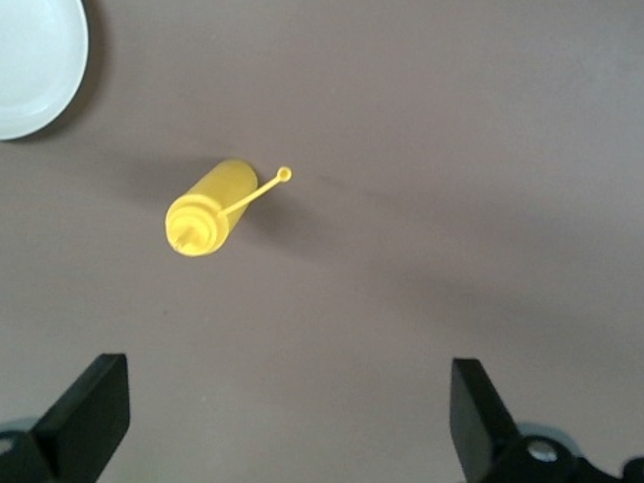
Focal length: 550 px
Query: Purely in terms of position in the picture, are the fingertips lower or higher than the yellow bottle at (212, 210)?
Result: lower
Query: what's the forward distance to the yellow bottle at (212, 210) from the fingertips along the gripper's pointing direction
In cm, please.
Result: about 24.7 centimeters
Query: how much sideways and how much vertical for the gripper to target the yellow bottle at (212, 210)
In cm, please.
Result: left: 7.4 centimeters; up: 0.1 centimeters
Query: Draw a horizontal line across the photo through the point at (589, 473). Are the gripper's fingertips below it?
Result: no
